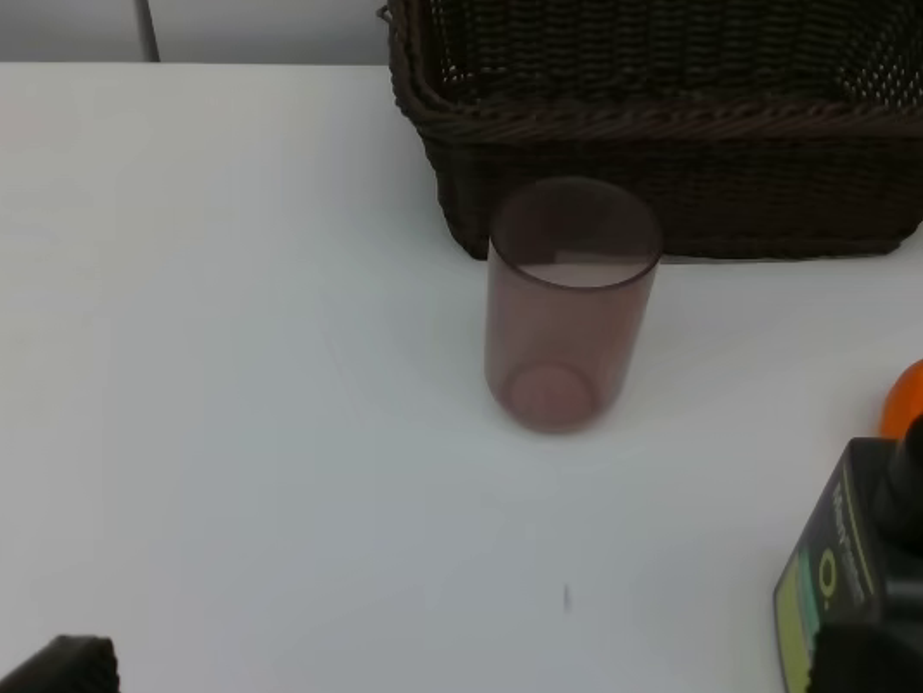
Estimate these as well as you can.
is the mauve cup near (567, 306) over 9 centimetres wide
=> No.
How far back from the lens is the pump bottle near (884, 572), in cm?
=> Depth: 30.5 centimetres.
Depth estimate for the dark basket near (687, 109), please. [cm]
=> Depth: 46.0 centimetres.
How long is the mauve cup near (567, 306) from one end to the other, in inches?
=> I'd guess 4.3 inches.
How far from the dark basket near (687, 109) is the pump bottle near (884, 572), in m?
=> 0.237 metres or so.
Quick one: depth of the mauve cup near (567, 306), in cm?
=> Its depth is about 39.9 centimetres.
